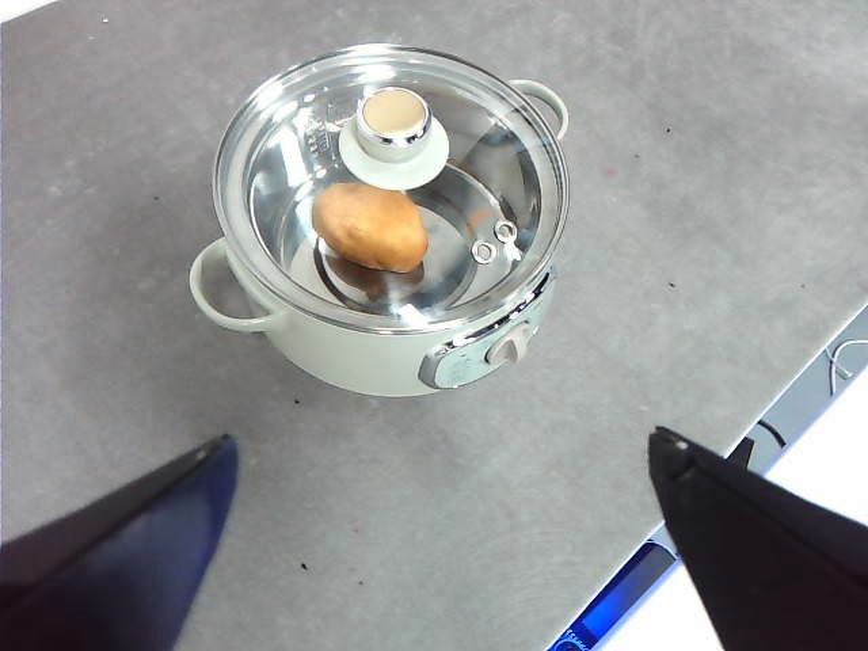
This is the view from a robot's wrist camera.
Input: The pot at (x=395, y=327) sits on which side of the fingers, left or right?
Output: left
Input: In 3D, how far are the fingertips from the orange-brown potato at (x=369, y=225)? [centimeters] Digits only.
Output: 33.2
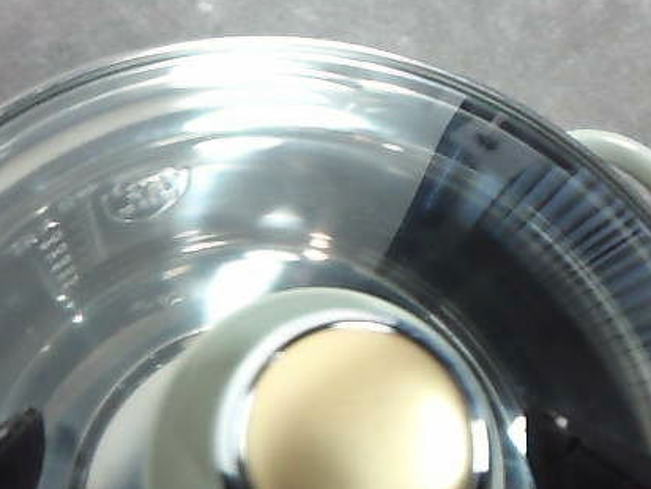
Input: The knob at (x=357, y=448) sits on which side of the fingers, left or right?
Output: right
